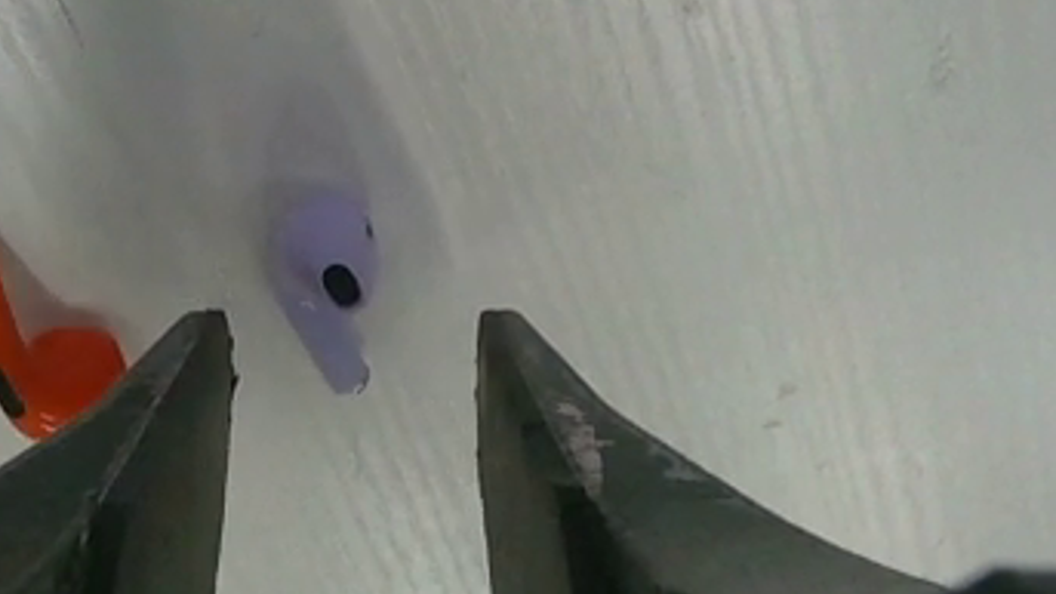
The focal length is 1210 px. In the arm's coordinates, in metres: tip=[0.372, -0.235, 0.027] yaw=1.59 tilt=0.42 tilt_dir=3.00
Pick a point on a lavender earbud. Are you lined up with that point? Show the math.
Lavender earbud: pixel (324, 238)
Where the gripper would land: (343, 293)
Gap right in the picture ~ -0.003 m
Gap up in the picture ~ 0.007 m
Picture right, in the arm's axes = (cos(yaw), sin(yaw)) = (cos(1.59), sin(1.59)) = (-0.019, 1.000)
Picture up, in the arm's axes = (-sin(yaw), cos(yaw)) = (-1.000, -0.019)
Move = gap right * picture right + gap up * picture up = -0.003 * (-0.019, 1.000) + 0.007 * (-1.000, -0.019) = (-0.007, -0.003) m
Target = tip + move = (0.372, -0.235) + (-0.007, -0.003) = (0.365, -0.238) m
Length of the move = sqrt((-0.007)**2 + (-0.003)**2) = 0.008 m
Lined up (within 0.02 m)? 0.008 < 0.02, so yes
